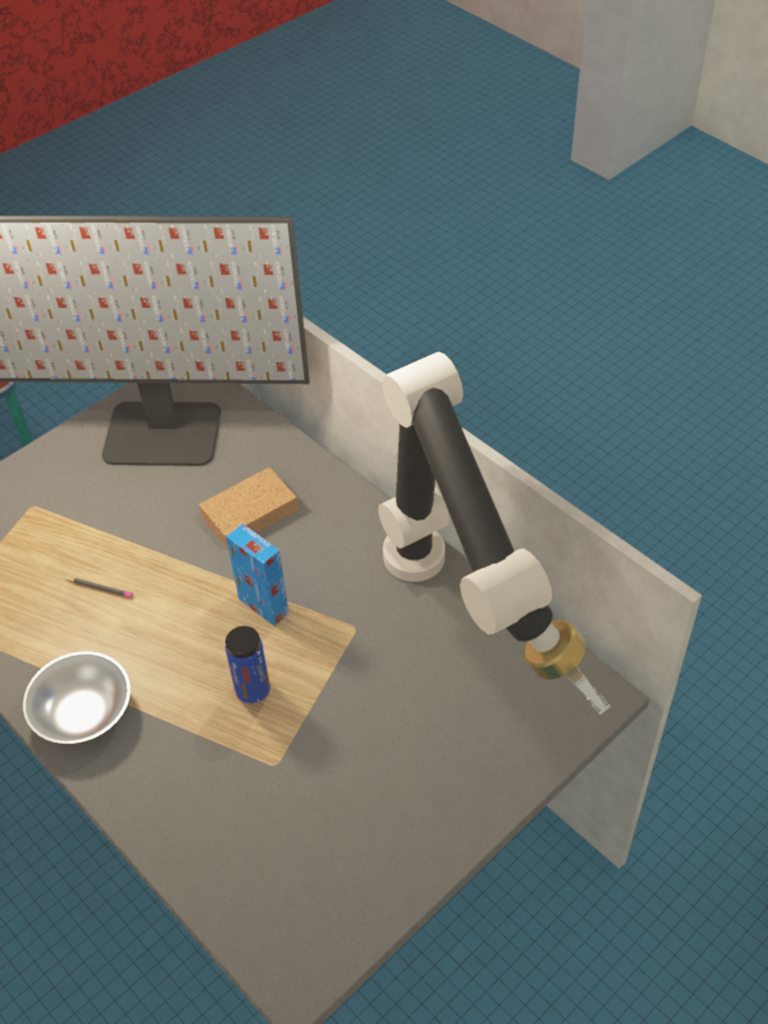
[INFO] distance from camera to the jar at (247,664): 195 cm
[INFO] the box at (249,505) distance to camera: 227 cm
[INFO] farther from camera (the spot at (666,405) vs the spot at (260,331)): the spot at (666,405)
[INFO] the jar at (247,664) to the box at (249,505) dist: 41 cm
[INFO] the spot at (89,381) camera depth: 234 cm
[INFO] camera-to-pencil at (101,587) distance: 220 cm
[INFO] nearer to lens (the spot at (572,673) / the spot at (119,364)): the spot at (572,673)
